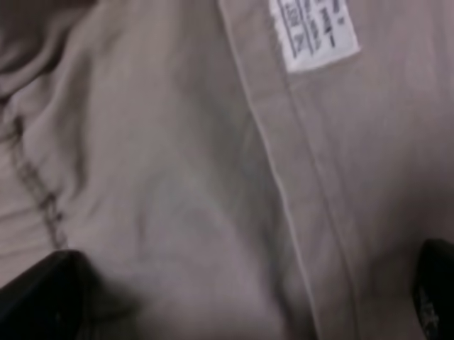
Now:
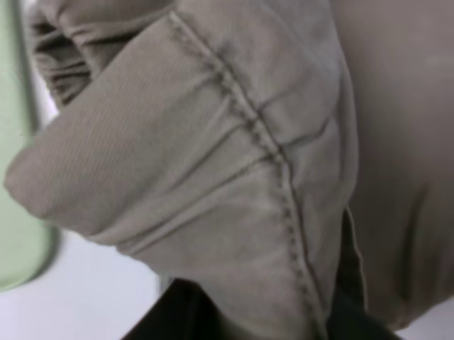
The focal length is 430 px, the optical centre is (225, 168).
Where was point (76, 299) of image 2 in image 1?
out of view
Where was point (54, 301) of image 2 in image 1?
out of view
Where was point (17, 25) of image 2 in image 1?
out of view
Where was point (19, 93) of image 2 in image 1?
out of view
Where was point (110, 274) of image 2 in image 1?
out of view
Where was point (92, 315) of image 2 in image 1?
out of view
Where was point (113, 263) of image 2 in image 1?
out of view
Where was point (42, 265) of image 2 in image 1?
out of view
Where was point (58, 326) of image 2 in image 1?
out of view
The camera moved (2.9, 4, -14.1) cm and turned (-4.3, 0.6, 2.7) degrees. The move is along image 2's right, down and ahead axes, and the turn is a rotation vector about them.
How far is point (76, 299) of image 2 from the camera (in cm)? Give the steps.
Match in image 1: out of view, so can't triangulate
Estimated depth ~ 29.2 cm
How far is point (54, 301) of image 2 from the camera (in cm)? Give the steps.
Match in image 1: out of view, so can't triangulate
Estimated depth ~ 29.1 cm
